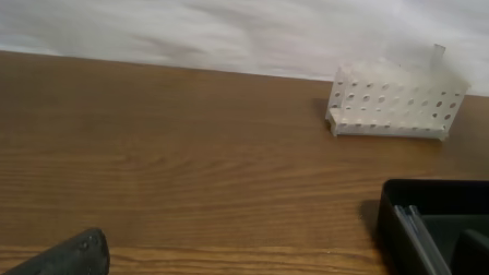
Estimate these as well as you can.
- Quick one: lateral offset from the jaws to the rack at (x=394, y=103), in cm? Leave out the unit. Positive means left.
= -13.7
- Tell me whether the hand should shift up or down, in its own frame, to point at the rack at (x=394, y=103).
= down
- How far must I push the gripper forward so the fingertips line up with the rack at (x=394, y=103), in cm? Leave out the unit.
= 38.7
